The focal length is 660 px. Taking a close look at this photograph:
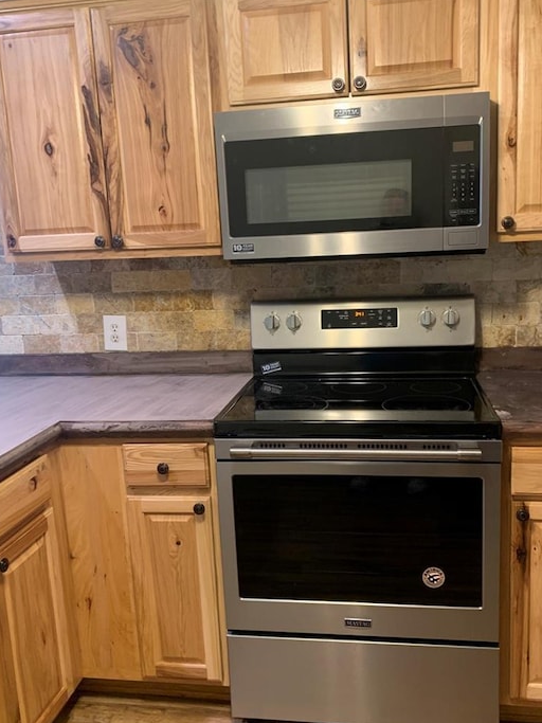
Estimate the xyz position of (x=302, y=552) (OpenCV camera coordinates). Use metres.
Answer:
(0.08, 0.51, 1.77)

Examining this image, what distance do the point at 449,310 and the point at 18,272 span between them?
5.06ft

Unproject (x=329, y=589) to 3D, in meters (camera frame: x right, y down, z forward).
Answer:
(0.16, 0.61, 1.77)

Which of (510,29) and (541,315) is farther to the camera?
(541,315)

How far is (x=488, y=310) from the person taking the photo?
84.8 inches

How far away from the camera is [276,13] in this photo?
6.10 ft

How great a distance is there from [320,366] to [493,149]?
0.83 m

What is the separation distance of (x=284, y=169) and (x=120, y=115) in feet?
1.77

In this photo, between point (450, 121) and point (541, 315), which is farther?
point (541, 315)

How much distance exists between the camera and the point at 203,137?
196 centimetres

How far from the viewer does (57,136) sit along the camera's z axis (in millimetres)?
2043

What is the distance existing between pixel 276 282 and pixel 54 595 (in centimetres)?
119

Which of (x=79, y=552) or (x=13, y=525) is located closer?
(x=13, y=525)

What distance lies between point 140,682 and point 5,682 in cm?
57

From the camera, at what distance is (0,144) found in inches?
81.6

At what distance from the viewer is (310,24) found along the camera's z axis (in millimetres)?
1844

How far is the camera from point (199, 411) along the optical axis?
1847mm

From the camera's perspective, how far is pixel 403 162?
5.95 ft

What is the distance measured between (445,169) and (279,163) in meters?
0.46

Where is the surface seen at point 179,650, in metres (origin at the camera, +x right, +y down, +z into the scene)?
(-0.27, 0.84, 1.92)

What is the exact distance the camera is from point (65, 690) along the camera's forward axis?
190 centimetres
